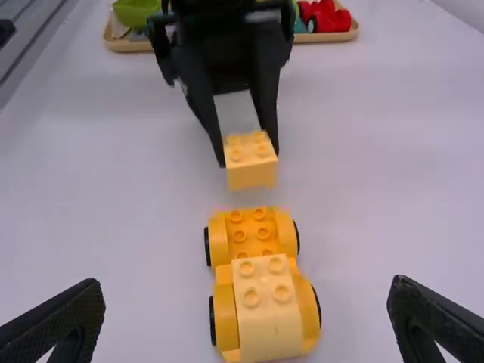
1. will need to grip the block at 251,158, how wide is it
No need to be exact. Tell me briefly.
That'd be about 32 millimetres.
